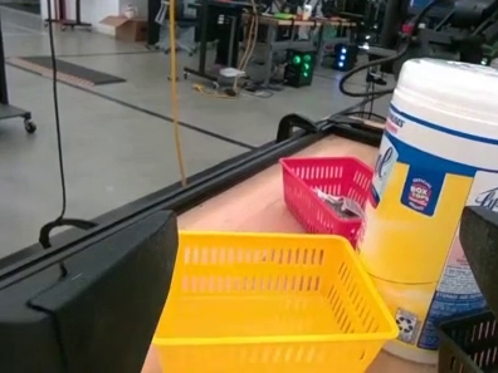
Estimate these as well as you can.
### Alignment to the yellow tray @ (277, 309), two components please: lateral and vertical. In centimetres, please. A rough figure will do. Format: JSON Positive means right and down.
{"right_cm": -1, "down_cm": 18}

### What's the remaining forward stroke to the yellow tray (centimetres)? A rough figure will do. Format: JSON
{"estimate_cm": 17}

